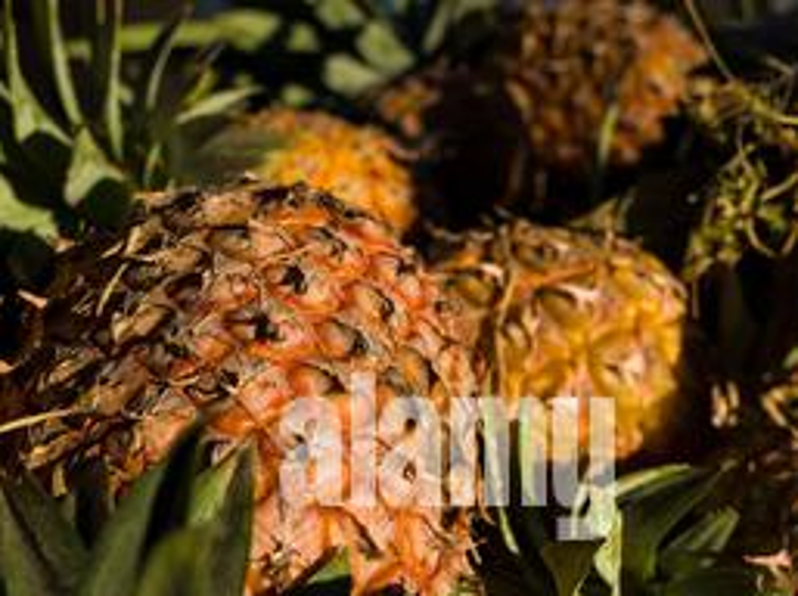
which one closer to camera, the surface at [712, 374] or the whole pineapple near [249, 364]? the whole pineapple near [249, 364]
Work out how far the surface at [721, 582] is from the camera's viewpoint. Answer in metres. 0.628 metres
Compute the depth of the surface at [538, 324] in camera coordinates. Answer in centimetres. 75.5 centimetres
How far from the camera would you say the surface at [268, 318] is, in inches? 23.6 inches
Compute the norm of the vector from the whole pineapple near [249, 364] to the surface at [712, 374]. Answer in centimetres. 25.0 centimetres
